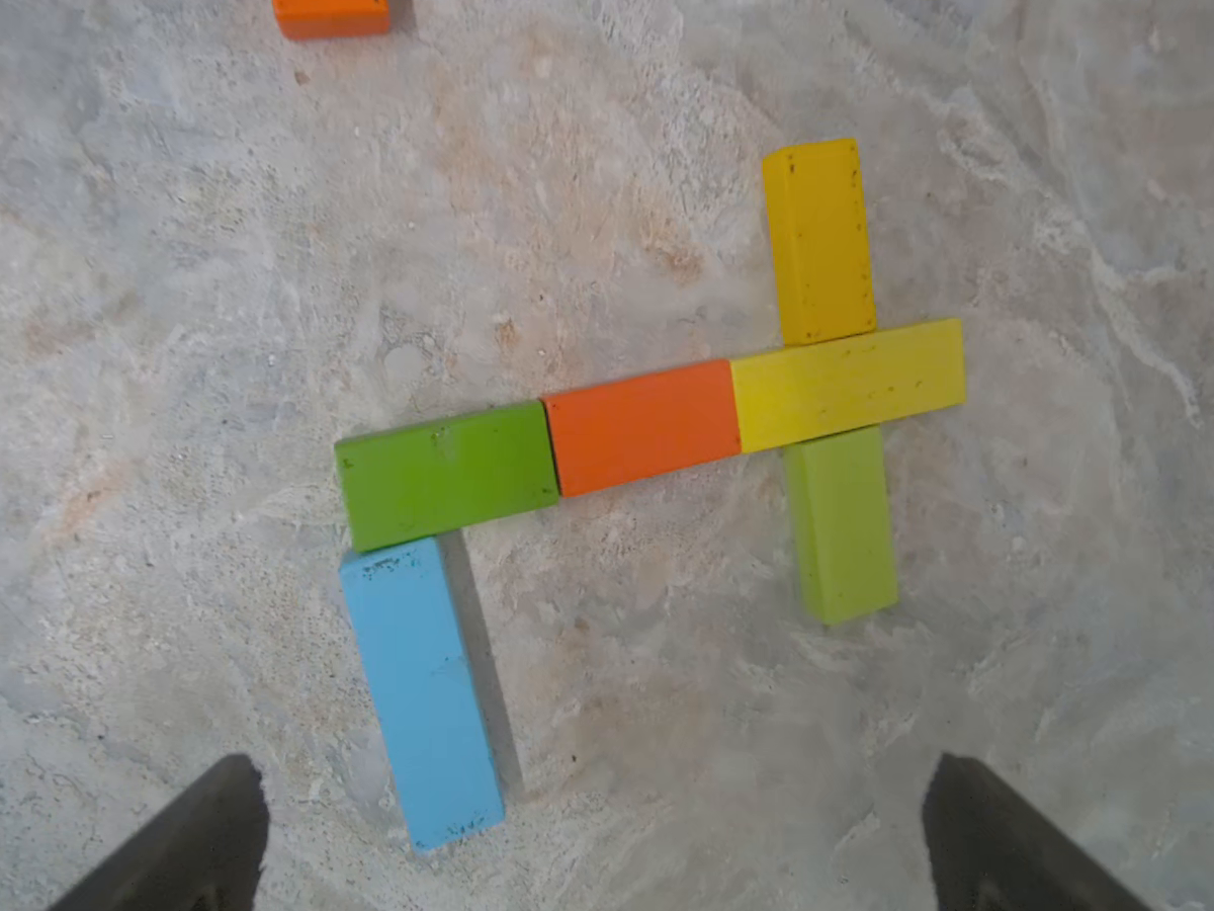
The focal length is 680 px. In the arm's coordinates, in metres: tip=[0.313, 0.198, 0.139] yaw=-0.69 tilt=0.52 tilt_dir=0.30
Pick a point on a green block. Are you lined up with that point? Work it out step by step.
Green block: pixel (437, 477)
Spot straight below the gripper: (476, 550)
Error right in the picture ≈ -0.014 m
Error up in the picture ≈ 0.025 m
Picture right, in the arm's axes = (cos(yaw), sin(yaw)) = (cos(-0.69), sin(-0.69)) = (0.771, -0.637)
Picture up, in the arm's axes = (-sin(yaw), cos(yaw)) = (0.637, 0.771)
Move = error right × picture right + error up × picture up = -0.014 × (0.771, -0.637) + 0.025 × (0.637, 0.771) = (0.005, 0.028) m
Goal = tip + move = (0.313, 0.198) + (0.005, 0.028) = (0.318, 0.226) m
Length of the move = √(0.005² + 0.028²) = 0.028 m
Lined up (within 0.02 m)? 0.028 ≥ 0.02, so no
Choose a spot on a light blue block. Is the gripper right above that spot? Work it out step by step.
Light blue block: pixel (417, 675)
Spot straight below the gripper: (476, 550)
Error right in the picture ≈ -0.019 m
Error up in the picture ≈ -0.032 m
Picture right, in the arm's axes = (cos(yaw), sin(yaw)) = (cos(-0.69), sin(-0.69)) = (0.771, -0.637)
Picture up, in the arm's axes = (-sin(yaw), cos(yaw)) = (0.637, 0.771)
Move = error right × picture right + error up × picture up = -0.019 × (0.771, -0.637) + (-0.032) × (0.637, 0.771) = (-0.035, -0.013) m
Goal = tip + move = (0.313, 0.198) + (-0.035, -0.013) = (0.278, 0.185) m
Length of the move = √((-0.035)² + (-0.013)²) = 0.037 m
Lined up (within 0.02 m)? 0.037 ≥ 0.02, so no
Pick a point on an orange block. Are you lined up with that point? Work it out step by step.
Orange block: pixel (646, 426)
Spot straight below the gripper: (476, 550)
Error right in the picture ≈ 0.050 m
Error up in the picture ≈ 0.038 m
Picture right, in the arm's axes = (cos(yaw), sin(yaw)) = (cos(-0.69), sin(-0.69)) = (0.771, -0.637)
Picture up, in the arm's axes = (-sin(yaw), cos(yaw)) = (0.637, 0.771)
Move = error right × picture right + error up × picture up = 0.050 × (0.771, -0.637) + 0.038 × (0.637, 0.771) = (0.063, -0.003) m
Goal = tip + move = (0.313, 0.198) + (0.063, -0.003) = (0.376, 0.195) m
Length of the move = √(0.063² + (-0.003)²) = 0.063 m
Lined up (within 0.02 m)? 0.063 ≥ 0.02, so no
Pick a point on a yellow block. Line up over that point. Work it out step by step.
Yellow block: pixel (808, 393)
Spot straight below the gripper: (476, 550)
Error right in the picture ≈ 0.110 m
Error up in the picture ≈ 0.048 m
Picture right, in the arm's axes = (cos(yaw), sin(yaw)) = (cos(-0.69), sin(-0.69)) = (0.771, -0.637)
Picture up, in the arm's axes = (-sin(yaw), cos(yaw)) = (0.637, 0.771)
Move = error right × picture right + error up × picture up = 0.110 × (0.771, -0.637) + 0.048 × (0.637, 0.771) = (0.115, -0.033) m
Goal = tip + move = (0.313, 0.198) + (0.115, -0.033) = (0.428, 0.165) m
Length of the move = √(0.115² + (-0.033)²) = 0.120 m
Lined up to begin with (within 0.02 m)? 0.120 ≥ 0.02, so no
